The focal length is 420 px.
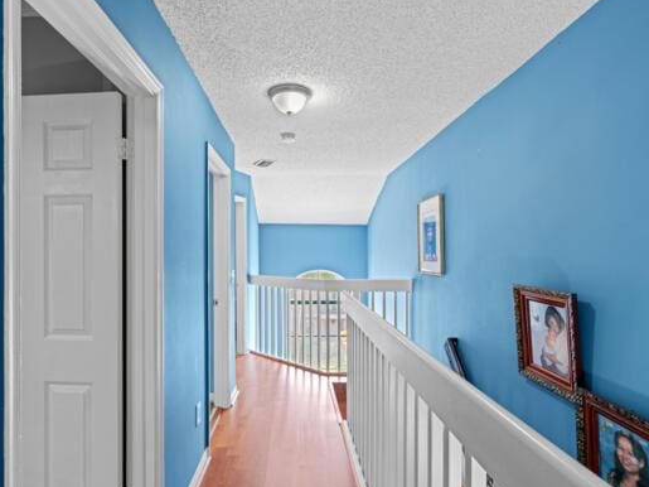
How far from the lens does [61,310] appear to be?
1.54m

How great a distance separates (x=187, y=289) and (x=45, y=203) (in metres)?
0.77

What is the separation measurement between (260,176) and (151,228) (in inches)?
152

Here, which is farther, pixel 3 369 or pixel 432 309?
pixel 432 309

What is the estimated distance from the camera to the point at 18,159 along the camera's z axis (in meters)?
0.75

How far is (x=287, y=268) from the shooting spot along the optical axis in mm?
6884

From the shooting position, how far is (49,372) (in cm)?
154

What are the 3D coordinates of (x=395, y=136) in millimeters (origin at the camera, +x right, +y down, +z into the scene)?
(593, -909, 3579)

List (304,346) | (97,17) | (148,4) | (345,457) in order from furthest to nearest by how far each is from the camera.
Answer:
(304,346)
(345,457)
(148,4)
(97,17)

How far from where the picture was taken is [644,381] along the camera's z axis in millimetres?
1455

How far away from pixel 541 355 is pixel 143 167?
1.91 metres

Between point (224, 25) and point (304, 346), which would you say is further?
point (304, 346)

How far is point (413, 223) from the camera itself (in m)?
4.20

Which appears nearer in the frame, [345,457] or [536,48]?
[536,48]

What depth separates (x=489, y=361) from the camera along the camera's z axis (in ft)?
8.37

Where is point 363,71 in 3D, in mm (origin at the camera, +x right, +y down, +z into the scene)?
(203, -914, 2211)

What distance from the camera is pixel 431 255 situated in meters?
3.59

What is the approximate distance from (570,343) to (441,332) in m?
1.65

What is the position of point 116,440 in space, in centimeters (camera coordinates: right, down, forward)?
(-80, 75, 155)

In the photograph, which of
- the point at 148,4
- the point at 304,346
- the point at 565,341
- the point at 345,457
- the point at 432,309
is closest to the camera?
the point at 148,4

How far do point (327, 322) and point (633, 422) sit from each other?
3102mm

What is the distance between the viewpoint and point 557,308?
6.02 feet

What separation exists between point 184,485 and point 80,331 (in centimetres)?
99
